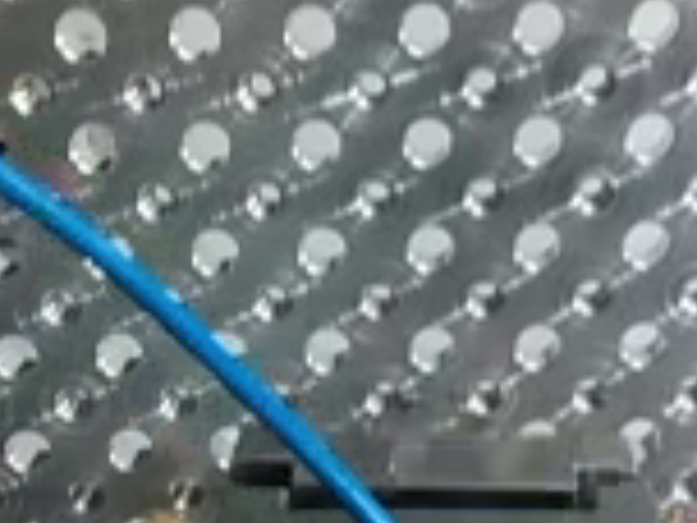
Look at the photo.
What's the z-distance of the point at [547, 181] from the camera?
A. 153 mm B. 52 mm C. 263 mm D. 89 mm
C.
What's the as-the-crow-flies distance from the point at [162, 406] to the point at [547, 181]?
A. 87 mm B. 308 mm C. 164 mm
A.
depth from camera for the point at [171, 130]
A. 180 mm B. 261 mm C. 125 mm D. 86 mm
B.
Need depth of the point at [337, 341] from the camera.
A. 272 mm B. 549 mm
A.
